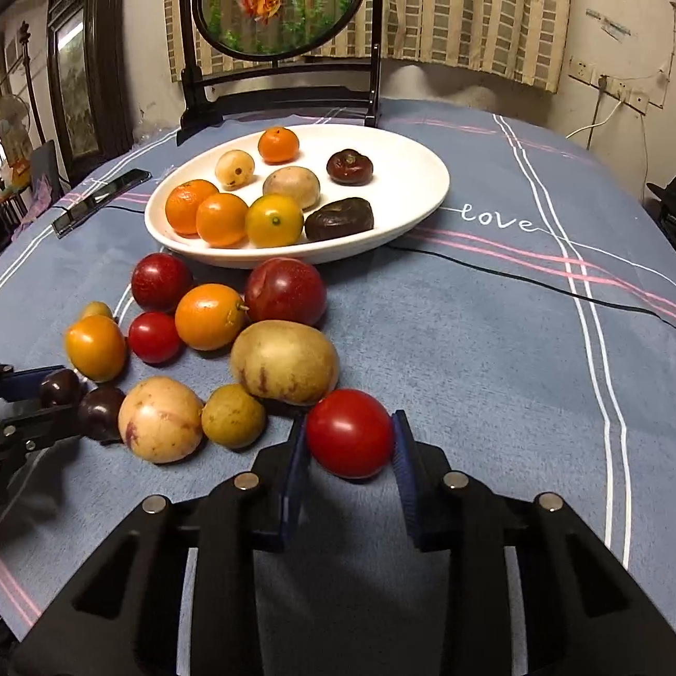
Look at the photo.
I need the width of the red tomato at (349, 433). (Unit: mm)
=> Approximately 32 millimetres
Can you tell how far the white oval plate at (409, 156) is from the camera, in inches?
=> Approximately 10.5 inches
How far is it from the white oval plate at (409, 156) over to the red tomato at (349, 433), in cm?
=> Approximately 26.9 centimetres
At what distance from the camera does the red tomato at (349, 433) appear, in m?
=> Approximately 0.100 metres
